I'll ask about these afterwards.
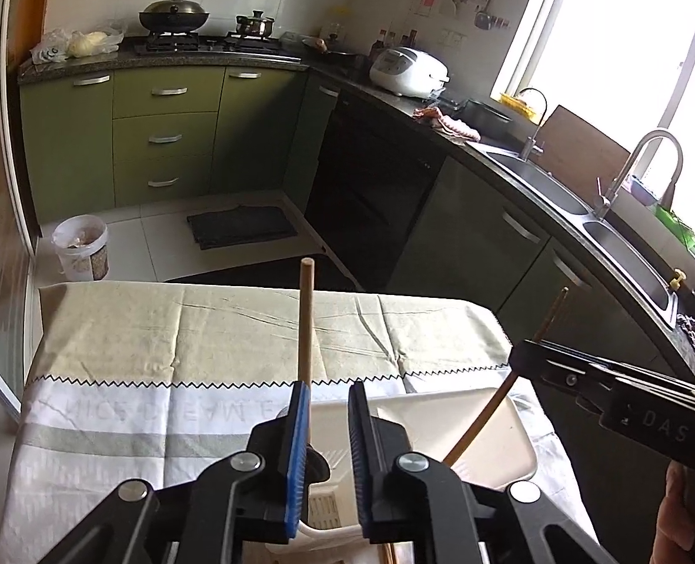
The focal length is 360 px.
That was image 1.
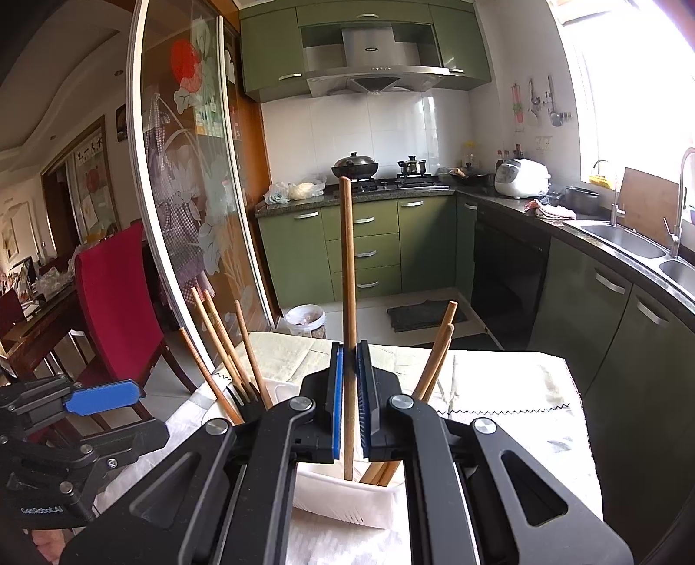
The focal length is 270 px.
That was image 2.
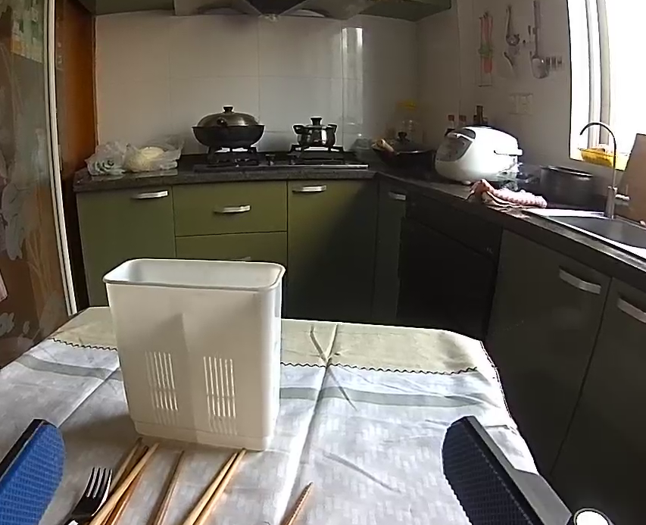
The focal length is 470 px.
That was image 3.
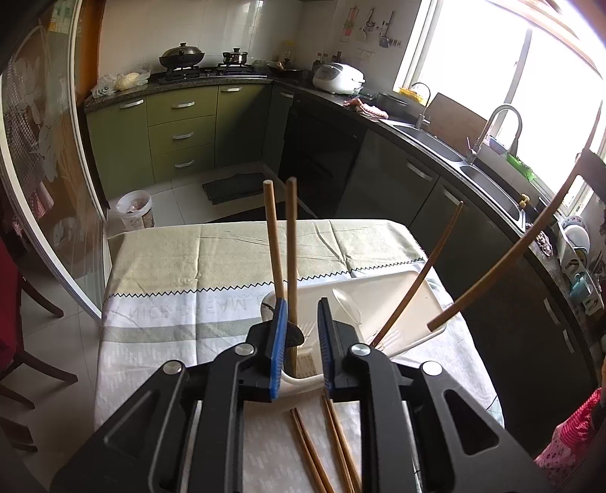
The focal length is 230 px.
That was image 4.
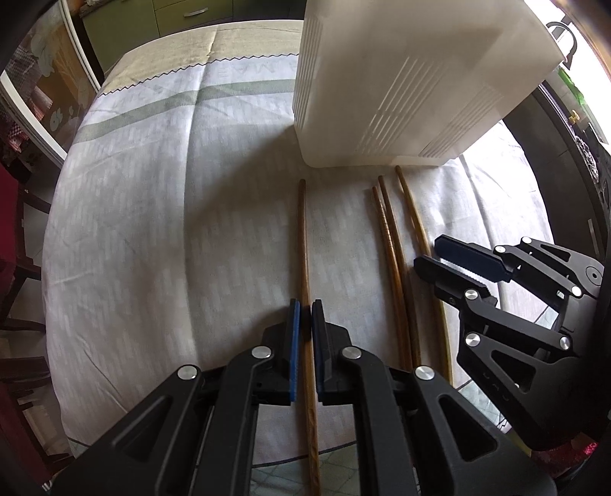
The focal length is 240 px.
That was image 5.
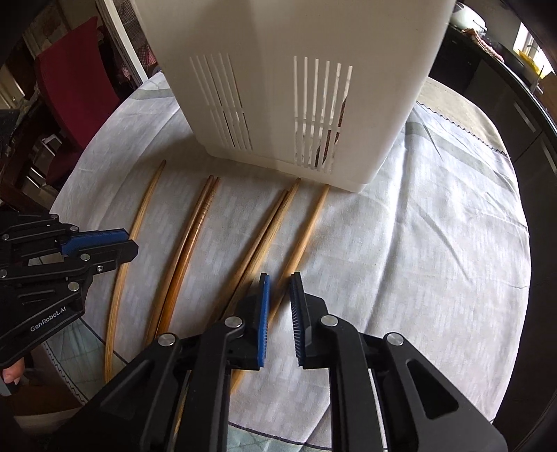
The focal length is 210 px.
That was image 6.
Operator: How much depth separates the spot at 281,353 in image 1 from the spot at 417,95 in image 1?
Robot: 98 cm
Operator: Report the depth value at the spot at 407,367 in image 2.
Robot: 40 cm
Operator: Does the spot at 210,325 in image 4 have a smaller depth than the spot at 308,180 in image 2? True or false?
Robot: true
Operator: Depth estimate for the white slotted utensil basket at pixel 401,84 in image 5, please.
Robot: 8 cm
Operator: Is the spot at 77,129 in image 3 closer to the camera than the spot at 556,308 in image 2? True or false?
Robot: false
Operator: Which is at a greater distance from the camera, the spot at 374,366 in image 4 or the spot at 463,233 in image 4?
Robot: the spot at 463,233 in image 4
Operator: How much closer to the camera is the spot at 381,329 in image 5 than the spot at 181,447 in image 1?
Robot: 13 cm
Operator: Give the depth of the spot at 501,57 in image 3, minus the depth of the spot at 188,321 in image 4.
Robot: 159 cm
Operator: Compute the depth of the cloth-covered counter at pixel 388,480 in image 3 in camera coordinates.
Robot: 36 cm
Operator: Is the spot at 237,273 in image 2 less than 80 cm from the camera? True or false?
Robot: false
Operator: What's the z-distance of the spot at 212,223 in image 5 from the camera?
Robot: 13 cm
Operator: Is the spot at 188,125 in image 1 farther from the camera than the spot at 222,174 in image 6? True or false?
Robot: true
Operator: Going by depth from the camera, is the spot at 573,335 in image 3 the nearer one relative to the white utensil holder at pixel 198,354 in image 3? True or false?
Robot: false
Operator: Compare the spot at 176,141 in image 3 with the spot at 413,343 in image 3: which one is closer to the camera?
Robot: the spot at 413,343 in image 3
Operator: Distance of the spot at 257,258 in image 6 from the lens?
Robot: 14 cm
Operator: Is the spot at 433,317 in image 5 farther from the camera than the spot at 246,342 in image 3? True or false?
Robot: false
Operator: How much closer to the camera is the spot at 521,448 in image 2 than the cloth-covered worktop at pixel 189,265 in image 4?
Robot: 28 cm
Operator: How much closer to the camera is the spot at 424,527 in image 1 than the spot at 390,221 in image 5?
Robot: 9 cm
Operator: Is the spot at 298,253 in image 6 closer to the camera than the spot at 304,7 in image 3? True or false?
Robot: true
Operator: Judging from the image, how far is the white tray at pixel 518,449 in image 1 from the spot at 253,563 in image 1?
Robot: 21 cm
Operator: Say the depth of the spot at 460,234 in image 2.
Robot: 159 cm
